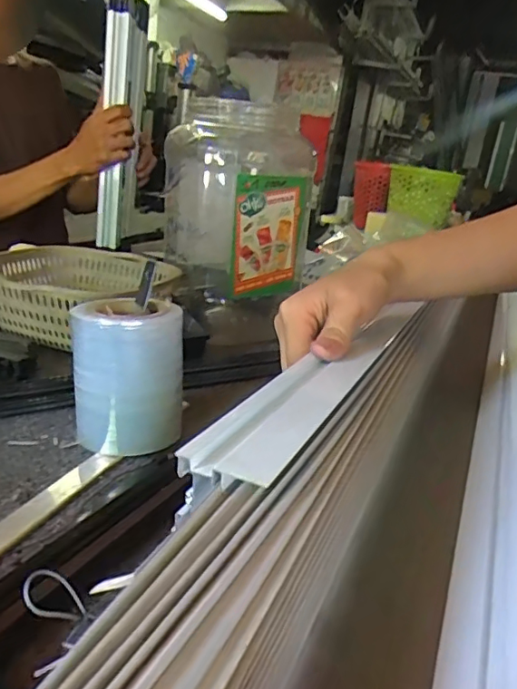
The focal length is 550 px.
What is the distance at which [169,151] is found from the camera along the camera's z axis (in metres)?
0.684

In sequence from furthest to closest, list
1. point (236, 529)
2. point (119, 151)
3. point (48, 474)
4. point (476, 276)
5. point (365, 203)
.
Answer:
point (365, 203)
point (119, 151)
point (476, 276)
point (48, 474)
point (236, 529)

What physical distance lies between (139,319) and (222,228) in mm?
383

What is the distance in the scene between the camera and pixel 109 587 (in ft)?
0.495

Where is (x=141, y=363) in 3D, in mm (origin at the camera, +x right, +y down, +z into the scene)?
(-82, 14, 382)

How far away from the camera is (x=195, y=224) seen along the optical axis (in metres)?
0.664

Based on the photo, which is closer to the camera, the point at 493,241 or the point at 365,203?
the point at 493,241

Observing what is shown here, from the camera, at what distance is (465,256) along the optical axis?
1.452ft

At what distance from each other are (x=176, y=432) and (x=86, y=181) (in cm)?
90.2

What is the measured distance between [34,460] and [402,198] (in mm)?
1893

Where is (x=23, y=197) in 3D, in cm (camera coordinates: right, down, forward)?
(-44.7, -28.0, 104.3)

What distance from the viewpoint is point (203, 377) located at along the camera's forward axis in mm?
566

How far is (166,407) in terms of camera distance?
404mm

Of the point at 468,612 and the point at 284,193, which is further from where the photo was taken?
the point at 284,193

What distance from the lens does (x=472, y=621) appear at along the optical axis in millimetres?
256

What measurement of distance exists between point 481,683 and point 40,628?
191mm

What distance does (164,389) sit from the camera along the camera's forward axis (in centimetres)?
39.9

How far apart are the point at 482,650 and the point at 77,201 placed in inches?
50.98

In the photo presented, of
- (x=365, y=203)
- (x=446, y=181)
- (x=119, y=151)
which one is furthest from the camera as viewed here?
(x=365, y=203)

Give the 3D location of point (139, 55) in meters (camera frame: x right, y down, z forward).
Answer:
(-0.212, -0.513, 0.974)

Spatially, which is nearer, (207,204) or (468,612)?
(468,612)

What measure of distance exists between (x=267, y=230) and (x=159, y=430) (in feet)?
1.063

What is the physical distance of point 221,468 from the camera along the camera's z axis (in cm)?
20.3
